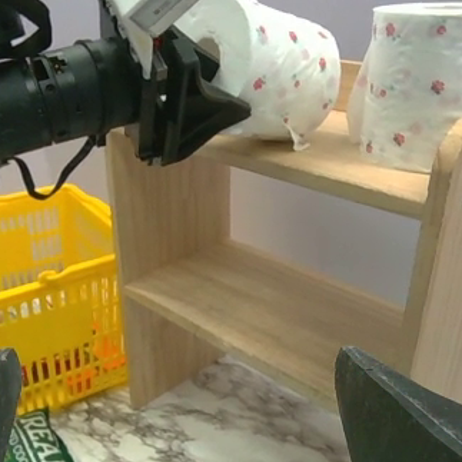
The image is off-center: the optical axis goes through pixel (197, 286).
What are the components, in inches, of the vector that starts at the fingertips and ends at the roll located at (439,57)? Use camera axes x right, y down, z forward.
(7.1, -7.2, 9.9)

